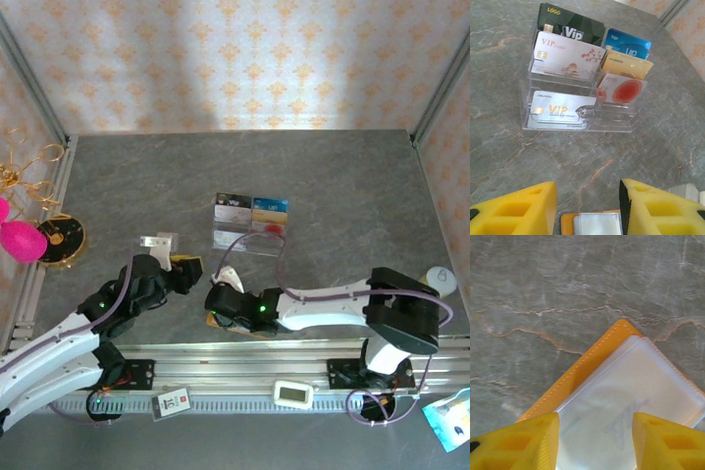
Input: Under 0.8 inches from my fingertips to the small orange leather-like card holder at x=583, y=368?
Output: no
